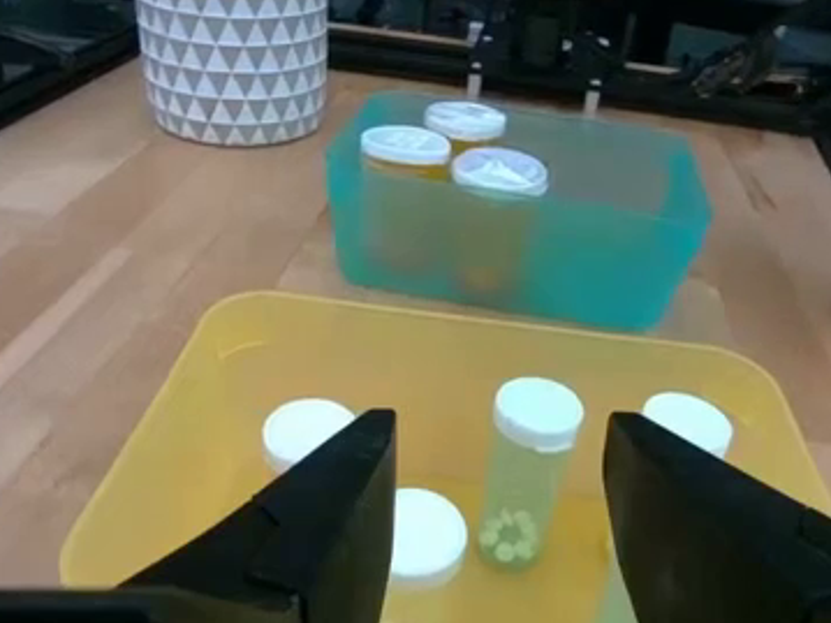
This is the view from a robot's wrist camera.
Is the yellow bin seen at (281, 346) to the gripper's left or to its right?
Hmm, left.

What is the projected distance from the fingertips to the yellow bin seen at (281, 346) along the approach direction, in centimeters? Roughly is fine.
15 centimeters along the approach axis.

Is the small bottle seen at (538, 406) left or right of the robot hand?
Right for the small bottle seen at (538, 406).

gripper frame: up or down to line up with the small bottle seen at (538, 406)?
The gripper should go down.

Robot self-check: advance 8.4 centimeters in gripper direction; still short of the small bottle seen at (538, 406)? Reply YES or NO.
YES

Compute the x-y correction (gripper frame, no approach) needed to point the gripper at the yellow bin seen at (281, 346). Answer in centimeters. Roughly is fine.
It's 6 centimeters to the left and 4 centimeters down.

